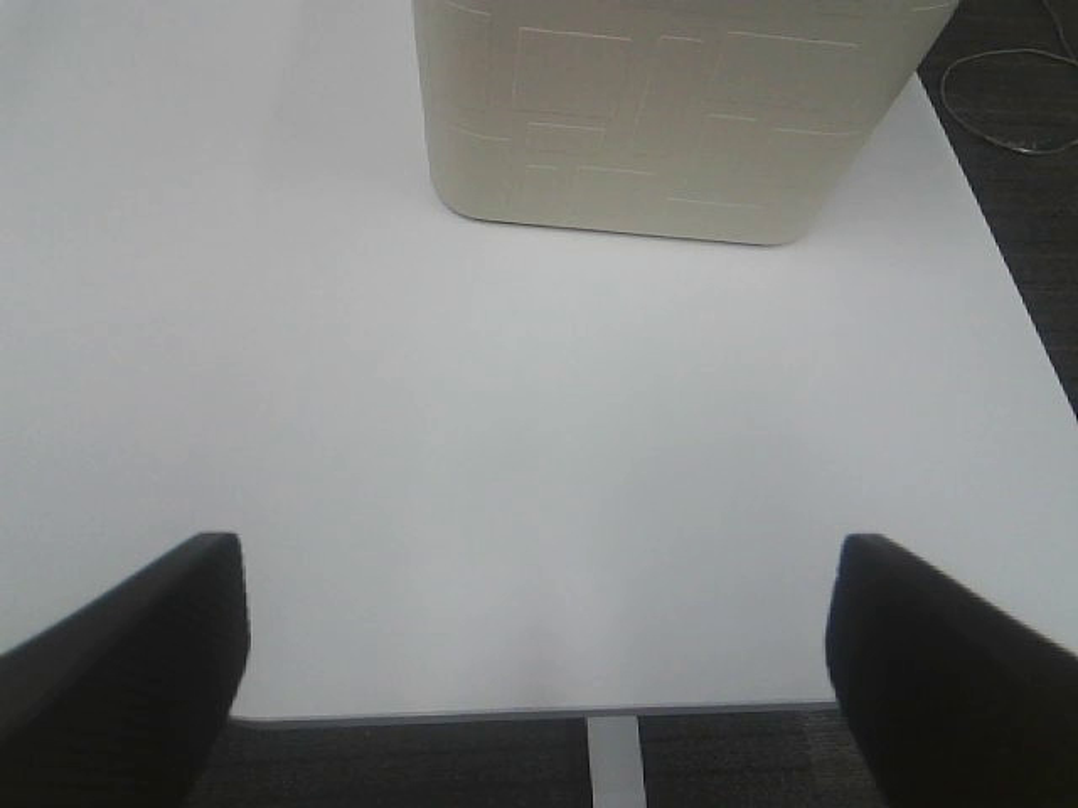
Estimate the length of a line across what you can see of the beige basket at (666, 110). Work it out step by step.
Actual size ≈ 20.1 cm
Edge pixels: (425, 122), (878, 122)
Apparent size = 878 - 425 = 453 px
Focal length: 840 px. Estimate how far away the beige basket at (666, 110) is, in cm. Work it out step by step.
Depth = focal length * actual size / apparent size = 840 * 20.1 / 453 = 37.3 cm
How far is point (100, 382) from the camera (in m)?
0.375
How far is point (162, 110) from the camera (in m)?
0.491
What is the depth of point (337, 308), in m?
0.416
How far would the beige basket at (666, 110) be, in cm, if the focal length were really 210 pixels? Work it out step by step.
Depth = focal length * actual size / apparent size = 210 * 20.1 / 453 = 9.3 cm
